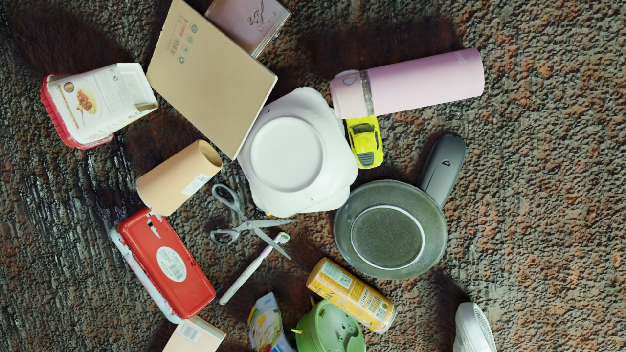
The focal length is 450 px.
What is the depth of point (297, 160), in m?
0.632
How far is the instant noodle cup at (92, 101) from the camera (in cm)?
68.2
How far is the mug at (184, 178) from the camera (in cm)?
71.7
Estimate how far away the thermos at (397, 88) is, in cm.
62.0
